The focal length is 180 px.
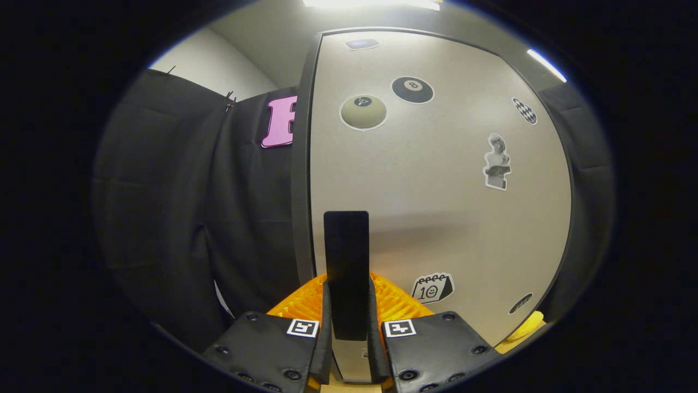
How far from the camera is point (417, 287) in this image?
0.131 meters

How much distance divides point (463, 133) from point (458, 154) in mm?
26

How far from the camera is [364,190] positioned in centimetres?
13.9

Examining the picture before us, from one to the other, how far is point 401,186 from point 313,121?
10.5 centimetres

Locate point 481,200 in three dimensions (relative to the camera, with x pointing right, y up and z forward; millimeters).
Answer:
(116, 0, 123)

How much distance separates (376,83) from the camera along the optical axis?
0.139 m

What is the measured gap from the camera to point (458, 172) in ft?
0.417

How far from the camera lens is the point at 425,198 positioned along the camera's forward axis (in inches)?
5.19

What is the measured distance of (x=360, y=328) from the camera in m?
0.099

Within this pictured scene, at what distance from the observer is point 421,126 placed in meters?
0.133

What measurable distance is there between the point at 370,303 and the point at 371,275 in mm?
42

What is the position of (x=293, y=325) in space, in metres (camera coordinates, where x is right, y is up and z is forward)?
(-0.025, -0.062, 0.055)

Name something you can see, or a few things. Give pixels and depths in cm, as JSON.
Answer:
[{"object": "sticker-covered cabinet door", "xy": [436, 207], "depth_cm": 13.0}]

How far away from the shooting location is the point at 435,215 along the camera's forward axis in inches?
5.13

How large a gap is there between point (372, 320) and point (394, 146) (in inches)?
5.47
